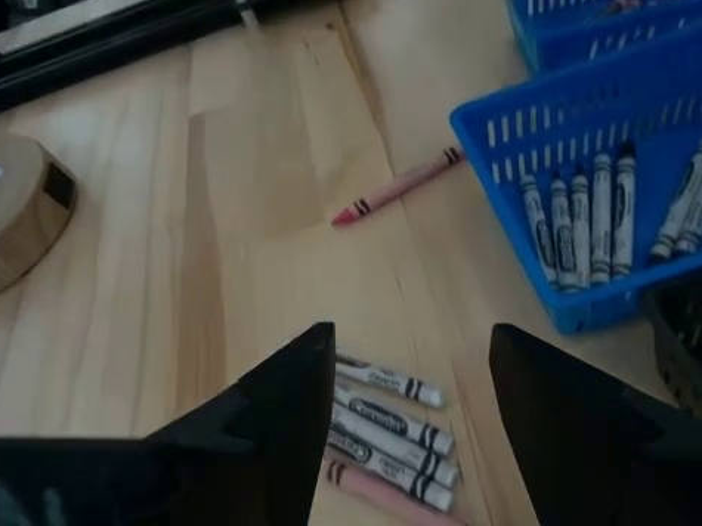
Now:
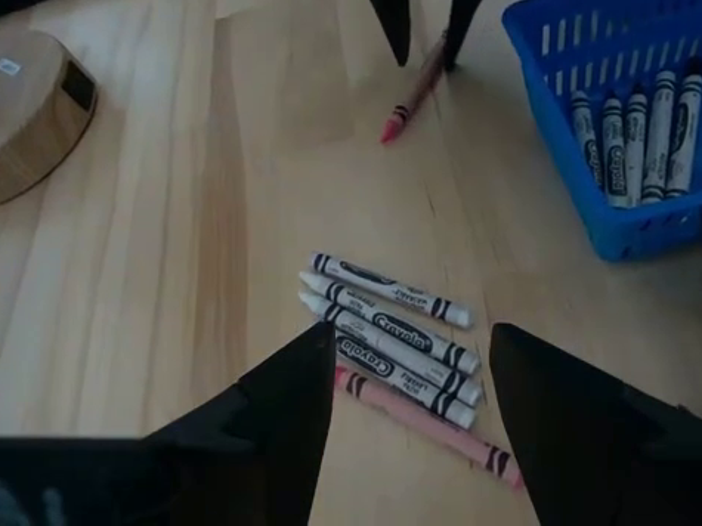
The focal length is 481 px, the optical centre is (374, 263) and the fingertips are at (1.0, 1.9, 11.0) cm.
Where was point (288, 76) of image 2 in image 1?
[259, 167]
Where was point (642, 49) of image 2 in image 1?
[578, 136]
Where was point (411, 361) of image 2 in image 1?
[388, 444]
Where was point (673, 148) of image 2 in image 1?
[614, 225]
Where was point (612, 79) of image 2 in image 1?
[556, 163]
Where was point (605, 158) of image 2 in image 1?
[555, 237]
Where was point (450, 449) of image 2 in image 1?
out of view
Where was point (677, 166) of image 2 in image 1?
[620, 242]
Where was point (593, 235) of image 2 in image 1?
[549, 310]
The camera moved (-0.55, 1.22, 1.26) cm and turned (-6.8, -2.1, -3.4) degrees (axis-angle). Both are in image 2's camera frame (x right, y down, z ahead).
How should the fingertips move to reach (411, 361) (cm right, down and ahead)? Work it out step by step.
In image 1: (388, 444)
Lens distortion: small
Corrected for the turn = (388, 444) rotated by (6.8, 2.1, 3.4) degrees = (396, 383)
Shift in y = 383 - 361 = 22 px
Pixels from centre = 383 - 263 = 120 px
Depth = (focal length * move down - pixels from centre * move ahead) / shift = (481 * 1.22 - 120 * 1.26) / 22 = (586.82 - 151.2) / 22 = 435.62 / 22 = 19.8 cm
Right of the camera = (x - centre x) * depth / focal length = (411 - 374) * 19.8 / 481 = 1.5 cm
Down from the camera = (y - centre y) * depth / focal length = (361 - 263) * 19.8 / 481 = 4.0 cm
Offset = (right, down, depth) - fingertips = (1.5, 4.0, 19.8) - (1.0, 1.9, 11.0) = (0.5, 2.1, 8.8) cm
Between the fingers? no
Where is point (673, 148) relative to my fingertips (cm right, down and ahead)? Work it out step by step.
In image 1: (614, 225)
Lens distortion: small
Corrected for the turn = (614, 225) rotated by (6.8, 2.1, 3.4) degrees = (644, 181)
Shift in y = 181 - 148 = 33 px
Pixels from centre = 181 - 263 = -82 px
Depth = (focal length * move down - pixels from centre * move ahead) / shift = (481 * 1.22 - (-82) * 1.26) / 33 = (586.82 - (-103.32)) / 33 = 690.14 / 33 = 20.9 cm
Right of the camera ~ 13.2 cm
Down from the camera ~ -5.1 cm
Offset = (right, down, depth) - fingertips = (13.2, -5.1, 20.9) - (1.0, 1.9, 11.0) = (12.2, -7.0, 9.9) cm
Between the fingers? no
